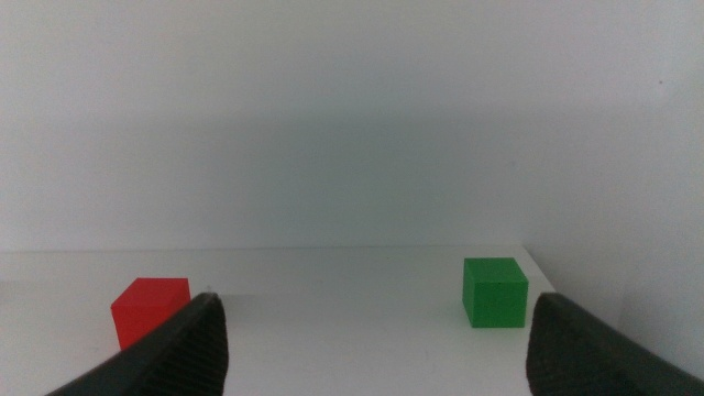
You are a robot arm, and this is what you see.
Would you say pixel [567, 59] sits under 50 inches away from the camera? yep
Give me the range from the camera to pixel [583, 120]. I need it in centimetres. ~60.5 centimetres
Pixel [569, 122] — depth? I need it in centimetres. ~60.6 centimetres
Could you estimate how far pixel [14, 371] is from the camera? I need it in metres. ~0.406 metres
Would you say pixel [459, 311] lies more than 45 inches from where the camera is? nope
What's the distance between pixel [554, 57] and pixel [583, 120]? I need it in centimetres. ~8.6 centimetres
